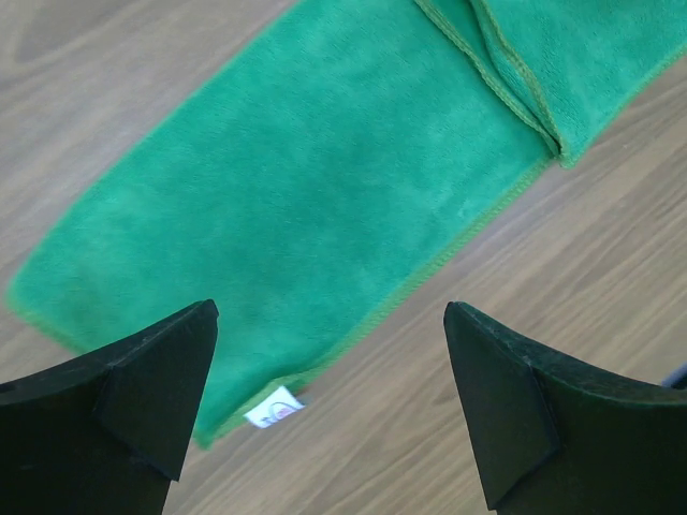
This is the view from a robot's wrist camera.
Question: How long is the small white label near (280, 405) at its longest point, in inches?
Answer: 1.0 in

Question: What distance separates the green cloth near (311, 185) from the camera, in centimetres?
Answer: 21.7 cm

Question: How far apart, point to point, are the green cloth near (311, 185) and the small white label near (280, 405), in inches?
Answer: 4.6 in

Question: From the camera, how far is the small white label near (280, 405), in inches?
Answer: 8.7 in

